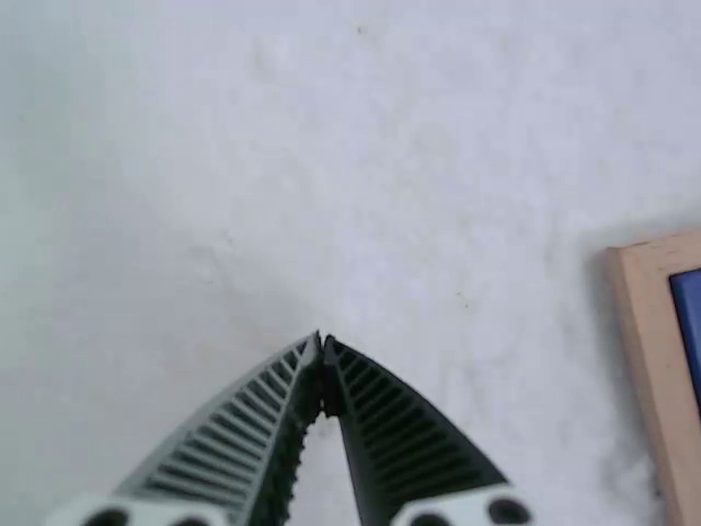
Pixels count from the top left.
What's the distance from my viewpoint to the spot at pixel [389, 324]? 129 mm
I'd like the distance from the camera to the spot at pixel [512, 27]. 120 mm
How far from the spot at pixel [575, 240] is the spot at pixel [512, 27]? 53 mm
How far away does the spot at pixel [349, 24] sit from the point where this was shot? 123 mm
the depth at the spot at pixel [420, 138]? 123 mm
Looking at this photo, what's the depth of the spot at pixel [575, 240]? 122 mm
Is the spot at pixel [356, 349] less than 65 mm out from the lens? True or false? false
